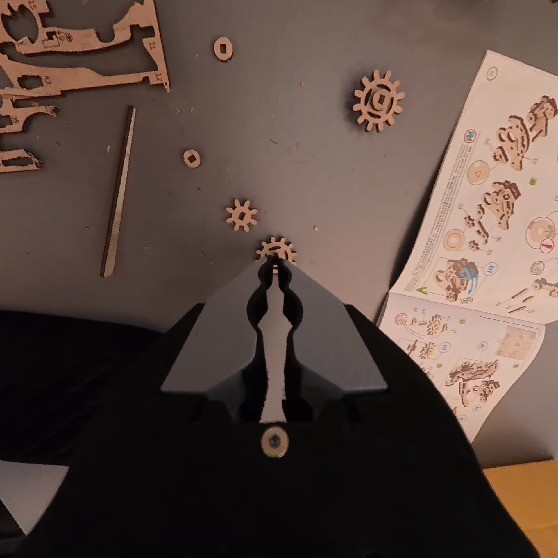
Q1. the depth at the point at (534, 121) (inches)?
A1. 5.8 in

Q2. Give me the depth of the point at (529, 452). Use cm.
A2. 24.4 cm

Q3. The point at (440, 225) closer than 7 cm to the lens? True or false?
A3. false

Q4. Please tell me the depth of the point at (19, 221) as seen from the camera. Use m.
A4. 0.148 m

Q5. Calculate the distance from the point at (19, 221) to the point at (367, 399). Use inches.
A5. 8.6 in

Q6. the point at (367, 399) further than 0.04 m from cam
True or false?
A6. true

